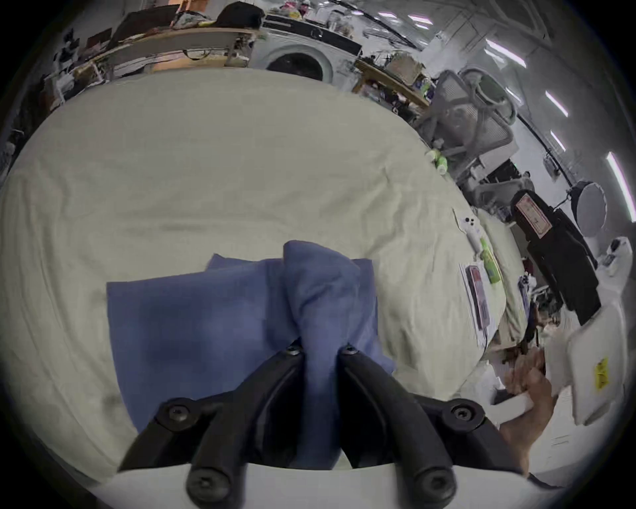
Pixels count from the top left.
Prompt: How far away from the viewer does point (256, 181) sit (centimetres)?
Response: 22.9 cm.

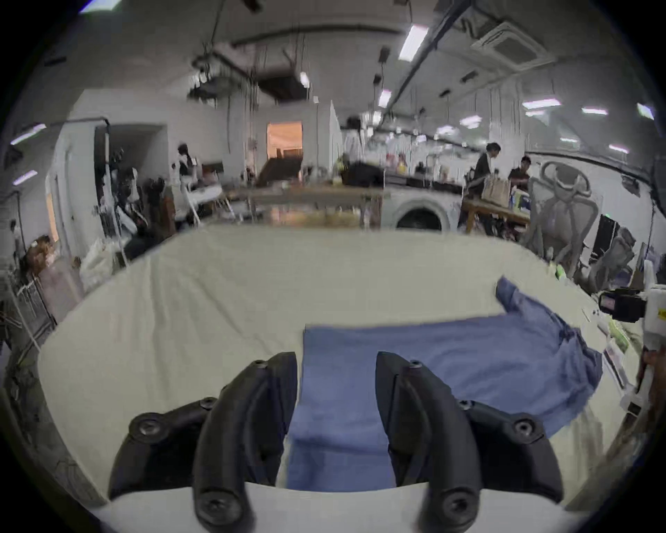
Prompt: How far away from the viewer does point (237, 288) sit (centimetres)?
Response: 42.3 cm.

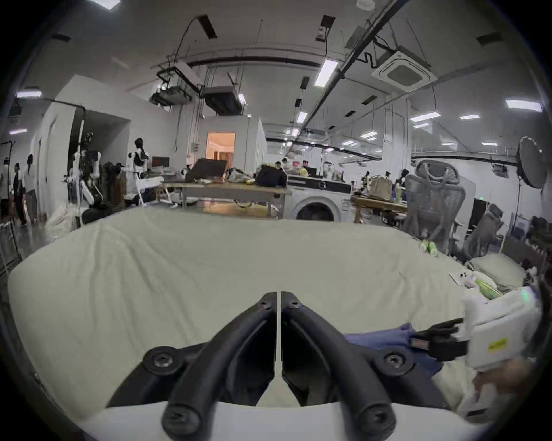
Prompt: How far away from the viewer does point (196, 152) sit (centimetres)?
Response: 548.6 cm.

